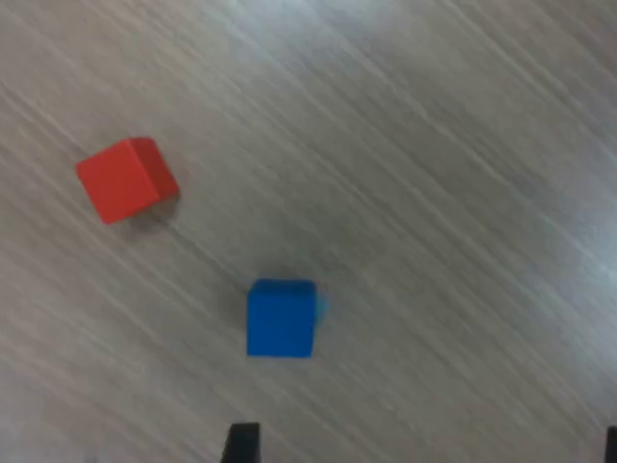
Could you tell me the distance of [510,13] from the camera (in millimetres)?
231

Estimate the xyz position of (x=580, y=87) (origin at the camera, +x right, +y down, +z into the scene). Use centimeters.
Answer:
(10.7, -5.7, 23.4)

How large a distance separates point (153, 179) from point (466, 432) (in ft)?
0.558

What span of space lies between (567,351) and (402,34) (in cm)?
14.8

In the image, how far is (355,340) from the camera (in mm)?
255

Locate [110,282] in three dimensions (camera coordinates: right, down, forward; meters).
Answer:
(-0.086, 0.021, 0.258)

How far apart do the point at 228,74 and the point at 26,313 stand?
0.137 metres

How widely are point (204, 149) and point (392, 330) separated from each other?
111 mm

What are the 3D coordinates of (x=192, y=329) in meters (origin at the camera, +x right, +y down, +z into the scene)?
(-0.051, 0.042, 0.259)

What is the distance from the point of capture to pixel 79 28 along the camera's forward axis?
24.1 cm

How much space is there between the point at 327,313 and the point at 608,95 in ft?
0.467

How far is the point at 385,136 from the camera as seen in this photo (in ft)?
0.789

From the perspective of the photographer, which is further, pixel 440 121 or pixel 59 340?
pixel 59 340

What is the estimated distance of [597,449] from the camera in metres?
0.257

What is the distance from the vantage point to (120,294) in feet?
0.847

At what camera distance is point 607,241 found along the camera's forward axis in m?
0.242

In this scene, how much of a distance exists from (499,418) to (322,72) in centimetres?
16.5

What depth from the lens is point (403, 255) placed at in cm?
24.8

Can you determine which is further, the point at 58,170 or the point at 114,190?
the point at 58,170

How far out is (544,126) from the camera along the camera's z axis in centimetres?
23.7

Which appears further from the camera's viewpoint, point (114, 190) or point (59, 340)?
point (59, 340)
